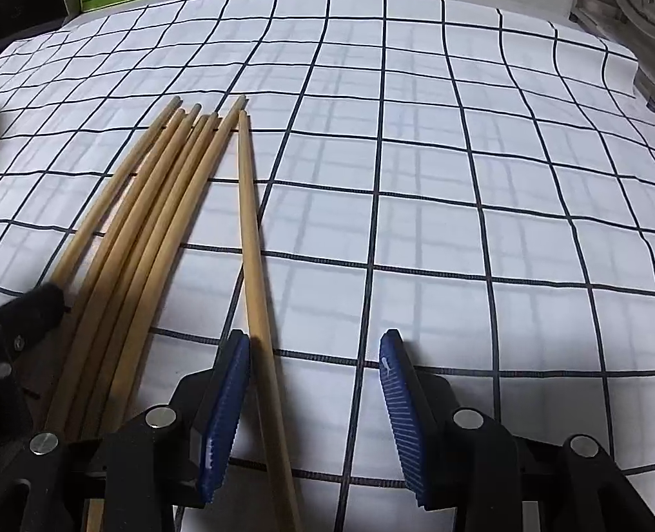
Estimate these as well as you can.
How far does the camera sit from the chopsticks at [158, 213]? 161 millimetres
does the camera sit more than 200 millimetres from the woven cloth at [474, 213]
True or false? false
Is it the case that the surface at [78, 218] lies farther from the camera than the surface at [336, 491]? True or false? true
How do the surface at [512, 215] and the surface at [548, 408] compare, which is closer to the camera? the surface at [548, 408]
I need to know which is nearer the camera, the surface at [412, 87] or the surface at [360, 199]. the surface at [360, 199]
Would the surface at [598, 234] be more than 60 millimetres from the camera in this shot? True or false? true
